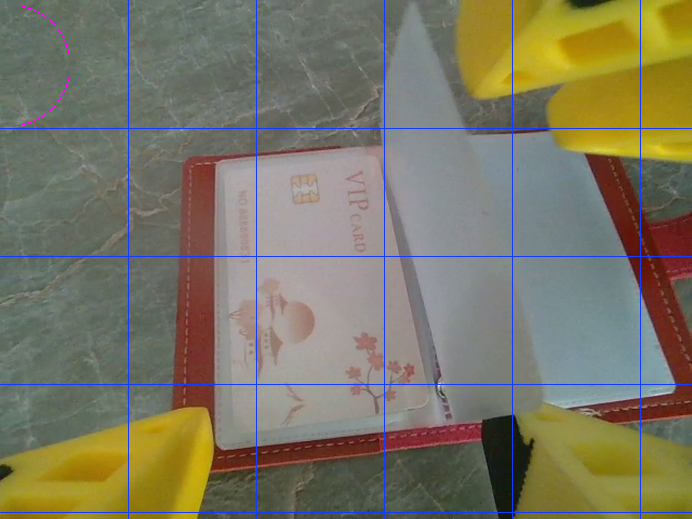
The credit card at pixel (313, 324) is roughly 0.055 meters across.
